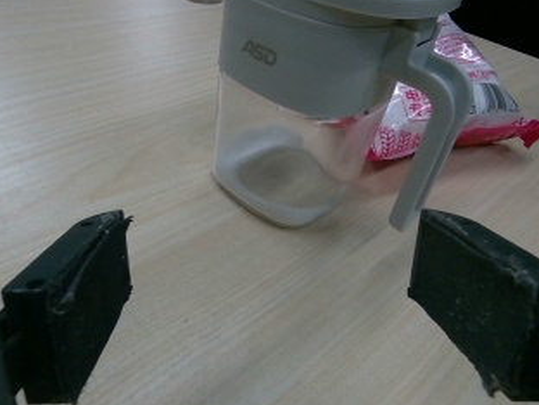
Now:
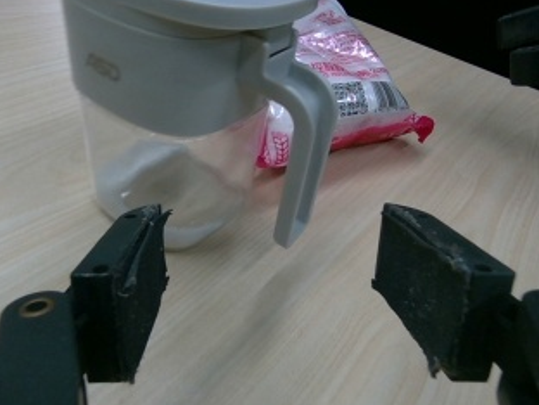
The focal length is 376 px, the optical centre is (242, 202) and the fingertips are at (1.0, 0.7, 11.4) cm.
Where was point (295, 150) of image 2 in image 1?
[430, 135]
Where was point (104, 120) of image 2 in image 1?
[245, 101]
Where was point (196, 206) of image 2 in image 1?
[306, 189]
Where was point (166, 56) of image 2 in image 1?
[324, 42]
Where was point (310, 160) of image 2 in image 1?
[442, 145]
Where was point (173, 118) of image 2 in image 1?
[316, 100]
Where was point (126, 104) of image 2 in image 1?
[277, 86]
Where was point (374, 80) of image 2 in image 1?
[482, 82]
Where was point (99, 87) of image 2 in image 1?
[251, 70]
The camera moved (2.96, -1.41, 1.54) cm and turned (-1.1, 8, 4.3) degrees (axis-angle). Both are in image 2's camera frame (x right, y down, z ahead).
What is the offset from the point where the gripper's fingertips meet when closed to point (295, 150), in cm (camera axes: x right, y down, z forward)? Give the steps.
Match in image 1: (430, 135)
Lens distortion: small
Without the rotation = (430, 135) rotated by (1.1, -8, -4.3) degrees = (364, 120)
Shift in x = 364 - 295 = 69 px
Pixels from centre = 364 - 242 = 122 px
Depth = (focal length × move right - pixels from centre × move ahead) / shift = (376 × 2.96 - 122 × 1.54) / 69 = (1112.96 - 187.88) / 69 = 925.08 / 69 = 13.4 cm
Right of the camera = (x - centre x) × depth / focal length = (295 - 242) × 13.4 / 376 = 1.9 cm
Down from the camera = (y - centre y) × depth / focal length = (150 - 202) × 13.4 / 376 = -1.9 cm
From the fingertips = (right, down, depth) - fingertips = (1.9, -1.9, 13.4) - (1.0, 0.7, 11.4) = (0.9, -2.6, 2.0) cm
If I closed now, would that point be between the fingertips? no
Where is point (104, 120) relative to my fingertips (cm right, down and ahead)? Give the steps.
Match in image 1: (245, 101)
Lens distortion: small
Without the rotation = (245, 101) rotated by (1.1, -8, -4.3) degrees = (184, 94)
Shift in x = 184 - 104 = 80 px
Pixels from centre = 184 - 242 = -58 px
Depth = (focal length × move right - pixels from centre × move ahead) / shift = (376 × 2.96 - (-58) × 1.54) / 80 = (1112.96 - (-89.32)) / 80 = 1202.28 / 80 = 15.0 cm
Right of the camera = (x - centre x) × depth / focal length = (104 - 242) × 15.0 / 376 = -5.5 cm
Down from the camera = (y - centre y) × depth / focal length = (120 - 202) × 15.0 / 376 = -3.3 cm
From the fingertips = (right, down, depth) - fingertips = (-5.5, -3.3, 15.0) - (1.0, 0.7, 11.4) = (-6.5, -4.0, 3.6) cm
If I closed now, would that point be between the fingertips? no
